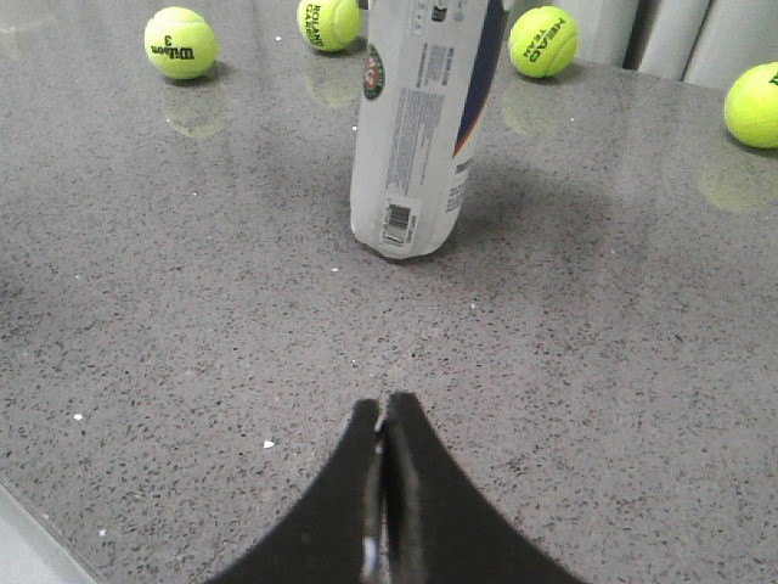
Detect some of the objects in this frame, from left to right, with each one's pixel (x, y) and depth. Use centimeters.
yellow tennis ball: [180, 43], 58.0 cm
white carton: [430, 65], 29.9 cm
yellow tennis ball: [542, 43], 57.4 cm
yellow tennis ball: [750, 110], 48.0 cm

